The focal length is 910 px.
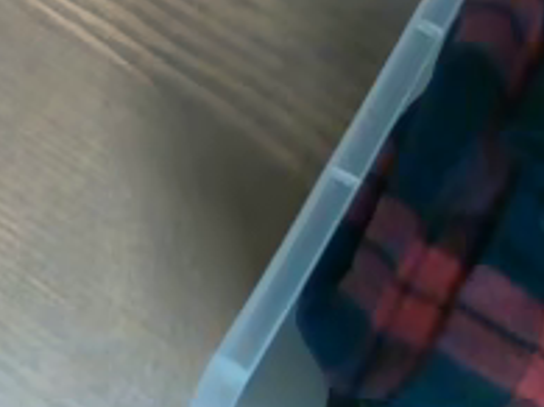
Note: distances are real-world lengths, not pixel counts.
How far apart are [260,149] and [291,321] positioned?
0.482 feet

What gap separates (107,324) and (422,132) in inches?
6.39

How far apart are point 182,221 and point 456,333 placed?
14.5 centimetres

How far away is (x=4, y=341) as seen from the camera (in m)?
0.34

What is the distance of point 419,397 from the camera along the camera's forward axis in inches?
9.79

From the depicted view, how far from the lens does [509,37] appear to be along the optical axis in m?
0.25

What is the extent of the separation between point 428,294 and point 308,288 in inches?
1.48

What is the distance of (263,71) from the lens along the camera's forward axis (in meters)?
0.38

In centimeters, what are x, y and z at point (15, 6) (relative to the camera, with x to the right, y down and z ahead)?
(-10.9, -8.3, 37.2)

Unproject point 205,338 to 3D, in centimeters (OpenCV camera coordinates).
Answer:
(-2.7, 5.1, 35.4)

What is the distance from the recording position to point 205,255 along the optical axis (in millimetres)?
361

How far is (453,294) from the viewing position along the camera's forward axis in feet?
0.82

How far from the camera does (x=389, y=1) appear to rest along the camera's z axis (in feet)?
1.31

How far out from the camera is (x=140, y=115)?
370 millimetres

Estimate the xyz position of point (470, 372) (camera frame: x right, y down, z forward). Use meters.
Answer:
(0.051, 0.043, 0.247)

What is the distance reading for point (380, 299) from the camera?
24.0cm

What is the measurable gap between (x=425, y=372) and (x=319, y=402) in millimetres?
61
